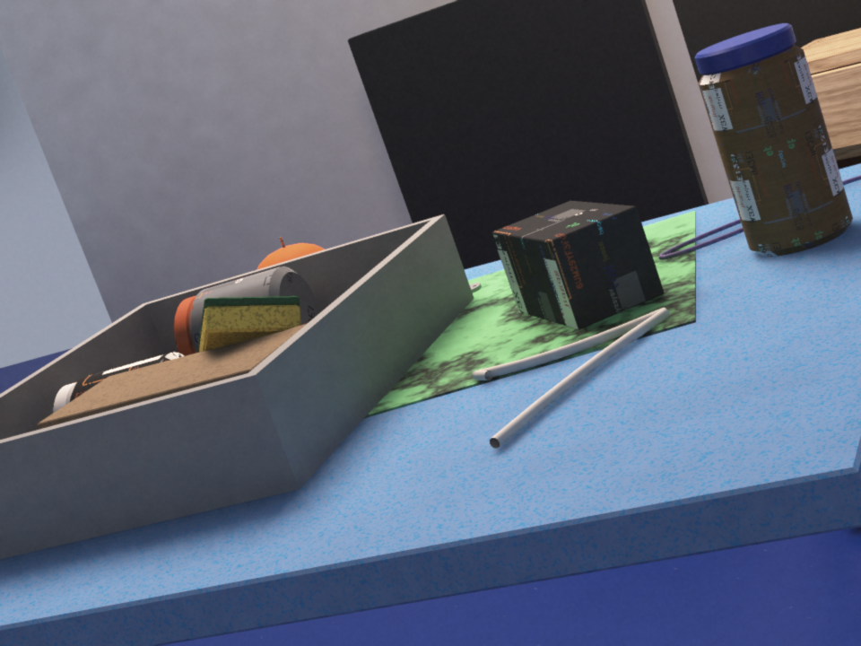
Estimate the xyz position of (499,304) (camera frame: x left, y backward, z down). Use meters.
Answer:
(-0.055, -1.233, -0.015)

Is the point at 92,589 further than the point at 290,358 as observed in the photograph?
No

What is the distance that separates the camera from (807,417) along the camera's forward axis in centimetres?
75.1

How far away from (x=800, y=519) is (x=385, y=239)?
0.652 metres

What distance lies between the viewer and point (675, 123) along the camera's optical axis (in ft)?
13.940

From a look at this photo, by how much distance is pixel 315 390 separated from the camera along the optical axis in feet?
3.210

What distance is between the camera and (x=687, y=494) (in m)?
0.709

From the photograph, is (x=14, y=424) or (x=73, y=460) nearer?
(x=73, y=460)

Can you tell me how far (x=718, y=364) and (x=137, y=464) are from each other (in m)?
0.359

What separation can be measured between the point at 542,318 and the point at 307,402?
0.237 meters

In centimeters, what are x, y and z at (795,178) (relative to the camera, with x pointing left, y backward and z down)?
(-24.8, -105.1, -9.8)

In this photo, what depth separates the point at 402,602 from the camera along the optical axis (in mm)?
775

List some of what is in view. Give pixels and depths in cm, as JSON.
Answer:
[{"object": "box", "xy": [578, 263], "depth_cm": 105.9}]

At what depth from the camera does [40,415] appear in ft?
3.916

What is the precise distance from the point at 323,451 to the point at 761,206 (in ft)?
1.150

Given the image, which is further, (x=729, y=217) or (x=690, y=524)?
(x=729, y=217)

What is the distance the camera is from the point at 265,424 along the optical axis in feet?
3.018

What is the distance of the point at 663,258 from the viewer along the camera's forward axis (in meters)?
1.183
